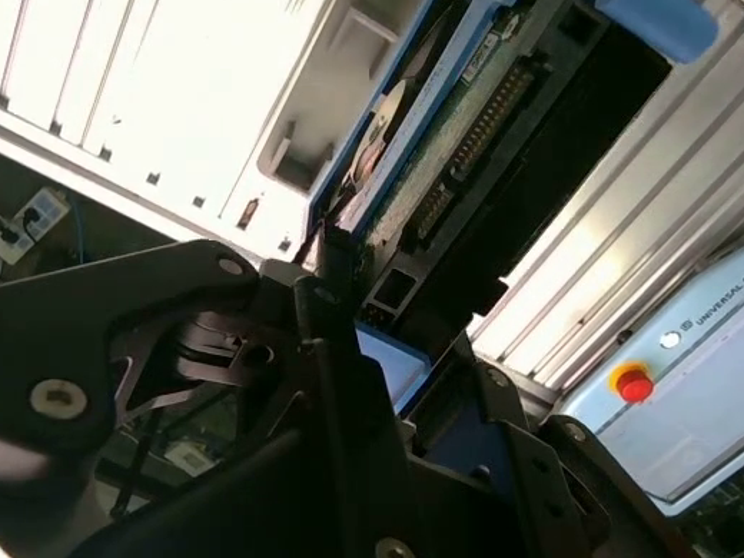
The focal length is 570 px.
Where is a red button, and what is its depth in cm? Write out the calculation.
Position in the image: (634, 385)
Edges: (617, 387), (653, 387)
Size in pixels = 653 - 617 = 36 px
Physical size: about 3.0 cm
Distance = focal length * physical size / size in pixels = 570 * 3.0 / 36 = 47.5 cm
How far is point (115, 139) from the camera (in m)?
0.442
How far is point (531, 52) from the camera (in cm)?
10.6
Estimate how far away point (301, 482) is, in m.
0.080
